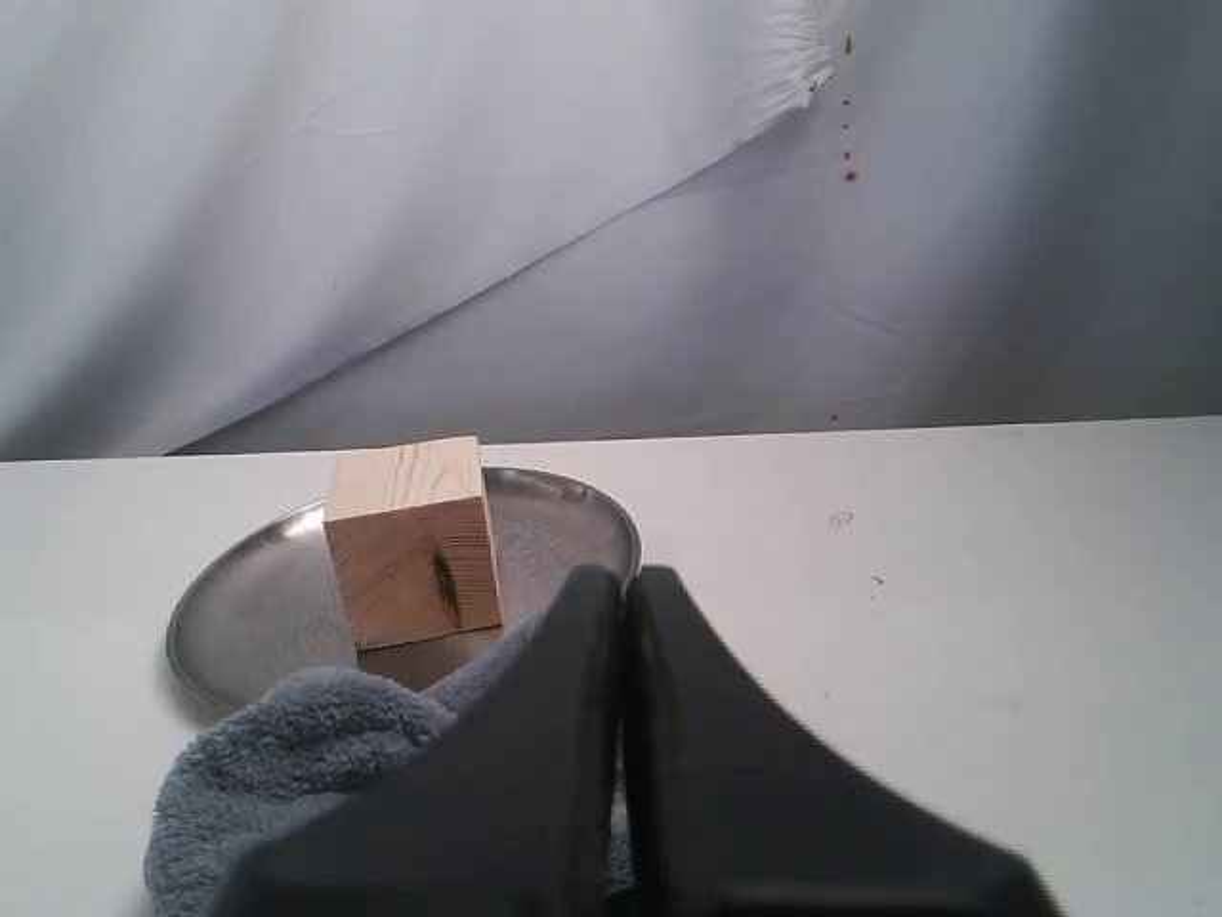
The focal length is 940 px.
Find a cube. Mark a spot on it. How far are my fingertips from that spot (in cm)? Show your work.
Where the fingertips would meet: pixel (621, 685), depth ~ 12.0 cm
Cube: pixel (411, 541), depth ~ 48.4 cm
Forward = object depth - fingertip depth = 48.4 - 12.0 = 36.4 cm
Right of the fingertips ~ -10.3 cm
Down from the fingertips ~ 2.8 cm
Distance = sqrt(forward**2 + right**2 + down**2) = sqrt(36.4**2 + (-10.3)**2 + 2.8**2) = 37.9 cm
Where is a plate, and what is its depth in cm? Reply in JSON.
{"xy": [239, 602], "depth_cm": 55.5}
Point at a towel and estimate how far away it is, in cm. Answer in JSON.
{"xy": [289, 767], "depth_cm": 28.0}
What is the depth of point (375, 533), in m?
0.48
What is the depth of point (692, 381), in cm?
86.6
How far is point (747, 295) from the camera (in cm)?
83.1
